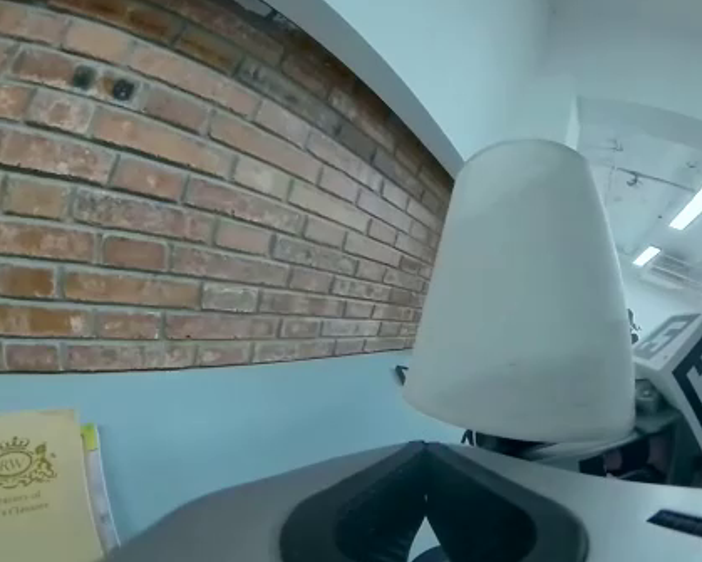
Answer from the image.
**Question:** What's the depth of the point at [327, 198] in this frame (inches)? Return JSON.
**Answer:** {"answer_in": 23.4}

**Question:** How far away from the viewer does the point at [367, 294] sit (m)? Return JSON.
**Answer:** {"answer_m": 0.756}

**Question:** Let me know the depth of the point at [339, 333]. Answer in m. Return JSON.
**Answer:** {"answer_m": 0.718}

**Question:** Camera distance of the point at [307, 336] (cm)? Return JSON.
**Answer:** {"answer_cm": 65.0}

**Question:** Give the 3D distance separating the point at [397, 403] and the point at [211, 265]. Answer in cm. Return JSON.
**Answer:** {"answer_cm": 48.5}

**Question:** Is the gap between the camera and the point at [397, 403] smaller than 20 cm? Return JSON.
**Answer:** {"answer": false}

